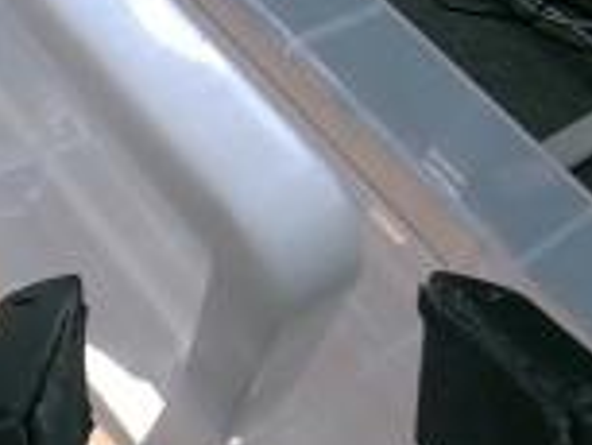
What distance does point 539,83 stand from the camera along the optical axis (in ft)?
5.576

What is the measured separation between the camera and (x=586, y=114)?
5.543 ft

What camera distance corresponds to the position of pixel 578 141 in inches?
62.33

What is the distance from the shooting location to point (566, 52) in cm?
179.0
